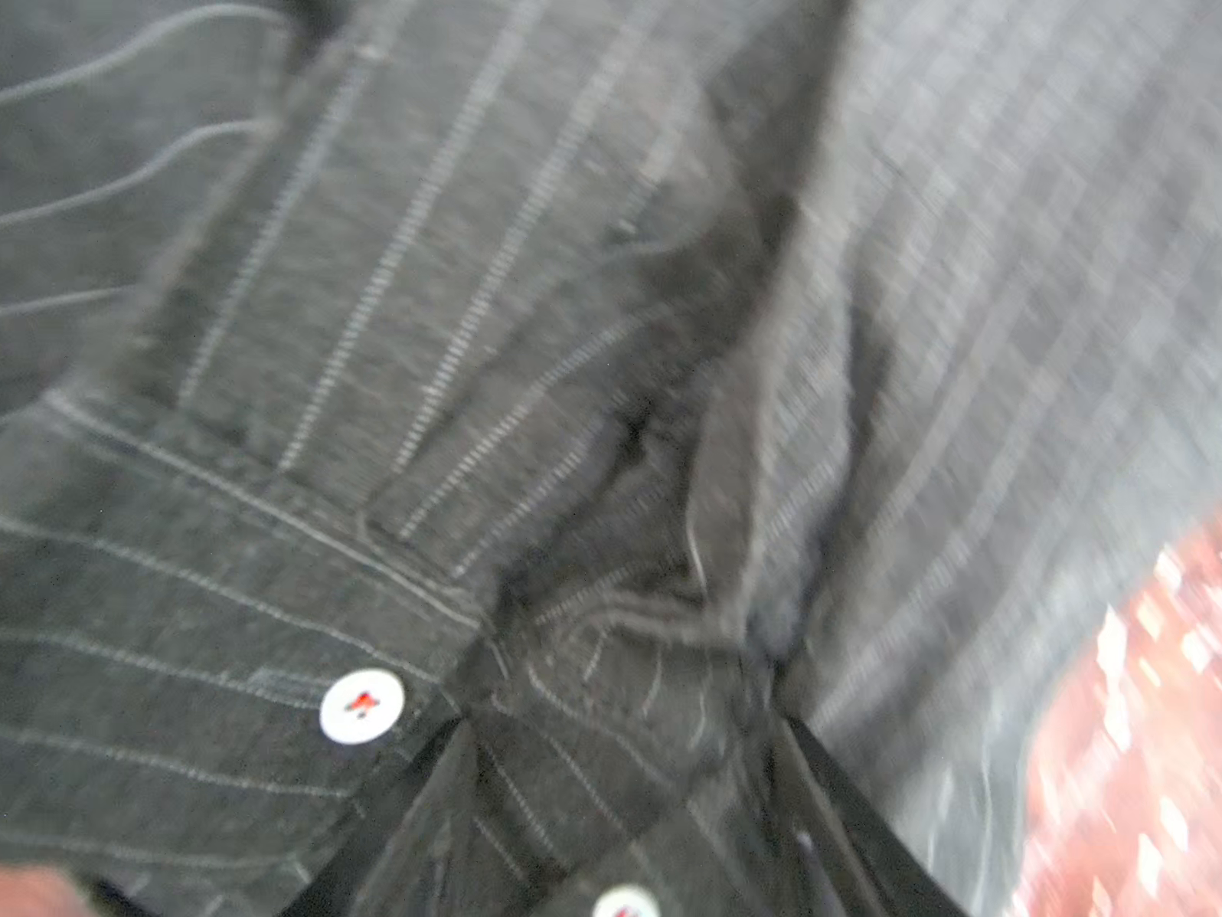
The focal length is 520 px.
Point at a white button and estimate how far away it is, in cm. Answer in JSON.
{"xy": [363, 700], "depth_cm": 8.5}
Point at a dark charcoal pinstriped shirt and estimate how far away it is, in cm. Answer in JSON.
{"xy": [975, 311], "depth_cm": 9.0}
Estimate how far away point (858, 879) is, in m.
0.061
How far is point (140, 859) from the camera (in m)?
0.076
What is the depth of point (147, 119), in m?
0.080
